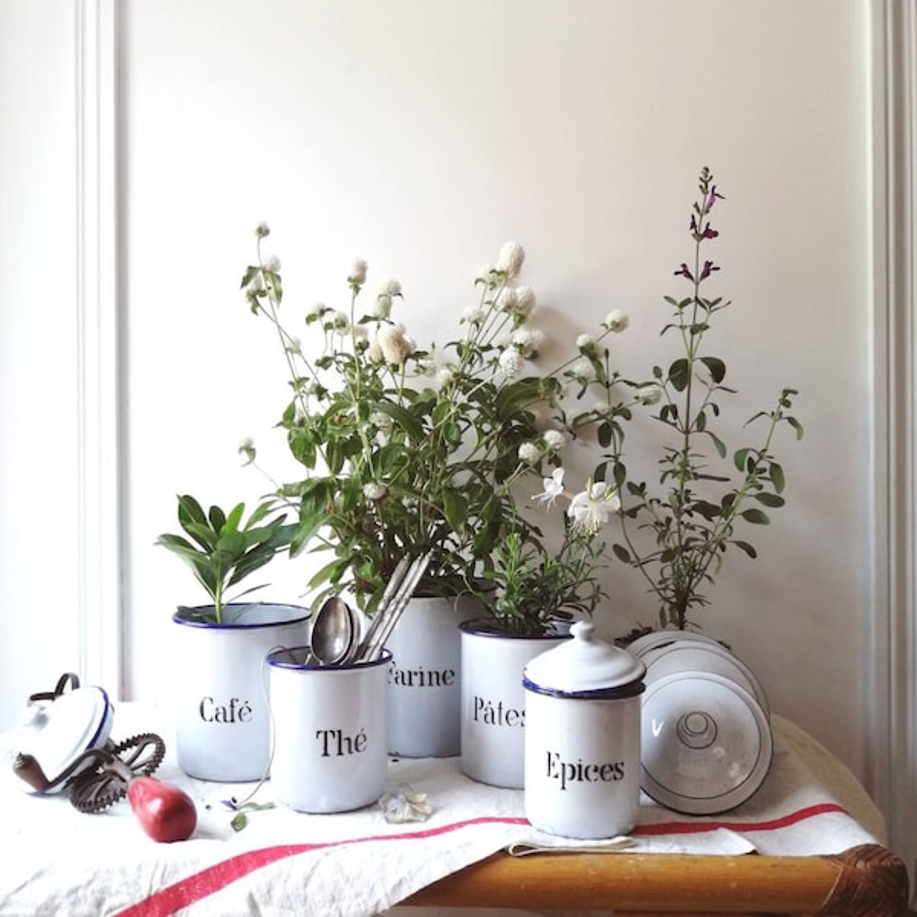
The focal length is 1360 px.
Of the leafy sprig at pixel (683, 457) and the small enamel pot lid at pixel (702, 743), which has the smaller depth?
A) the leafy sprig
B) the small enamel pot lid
B) the small enamel pot lid
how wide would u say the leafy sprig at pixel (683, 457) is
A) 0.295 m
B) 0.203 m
B) 0.203 m
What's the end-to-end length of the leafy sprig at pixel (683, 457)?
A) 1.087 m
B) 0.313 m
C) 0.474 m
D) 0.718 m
C) 0.474 m
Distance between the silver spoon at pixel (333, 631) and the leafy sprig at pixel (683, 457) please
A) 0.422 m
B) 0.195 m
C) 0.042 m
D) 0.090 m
A) 0.422 m
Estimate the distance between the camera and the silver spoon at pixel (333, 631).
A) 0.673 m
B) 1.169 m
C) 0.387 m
B) 1.169 m
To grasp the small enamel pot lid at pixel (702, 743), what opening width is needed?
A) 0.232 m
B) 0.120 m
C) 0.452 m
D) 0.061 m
B) 0.120 m
